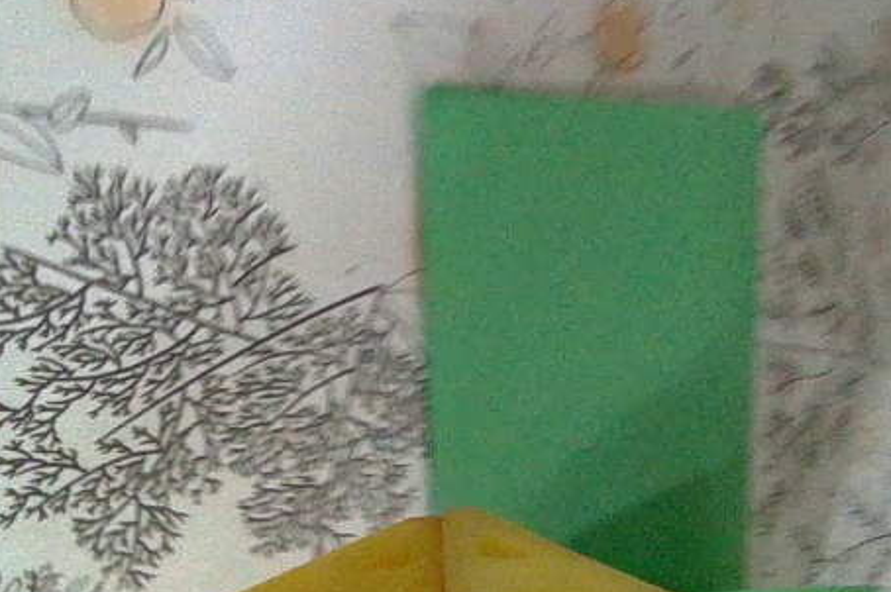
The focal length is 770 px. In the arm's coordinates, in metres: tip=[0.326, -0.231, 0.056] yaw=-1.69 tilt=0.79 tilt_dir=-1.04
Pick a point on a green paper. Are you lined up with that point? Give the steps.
Green paper: pixel (591, 222)
Spot straight below the gripper: (299, 485)
Gap right in the picture ≈ 0.068 m
Gap up in the picture ≈ 0.043 m
Picture right, in the arm's axes = (cos(yaw), sin(yaw)) = (cos(-1.69), sin(-1.69)) = (-0.119, -0.993)
Picture up, in the arm's axes = (-sin(yaw), cos(yaw)) = (0.993, -0.119)
Move = gap right × picture right + gap up × picture up = 0.068 × (-0.119, -0.993) + 0.043 × (0.993, -0.119) = (0.035, -0.073) m
New position = tip + move = (0.326, -0.231) + (0.035, -0.073) = (0.361, -0.304) m
Distance to move = √(0.035² + (-0.073)²) = 0.081 m
Lined up (within 0.02 m)? 0.081 ≥ 0.02, so no
